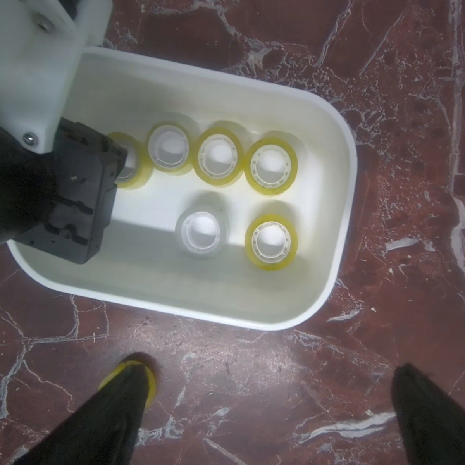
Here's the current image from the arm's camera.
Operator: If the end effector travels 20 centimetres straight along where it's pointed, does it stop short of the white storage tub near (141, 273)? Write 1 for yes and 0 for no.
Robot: 0
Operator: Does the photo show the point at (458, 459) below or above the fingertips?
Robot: In the photo, the point at (458, 459) is below the fingertips.
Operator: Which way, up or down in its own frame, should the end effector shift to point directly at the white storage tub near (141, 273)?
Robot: In the gripper's frame, the vertical direction toward the white storage tub near (141, 273) is down.
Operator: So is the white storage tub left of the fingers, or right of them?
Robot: Measured against the claw, the white storage tub lies left.
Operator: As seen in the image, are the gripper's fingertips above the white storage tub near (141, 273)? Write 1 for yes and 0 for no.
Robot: 0.
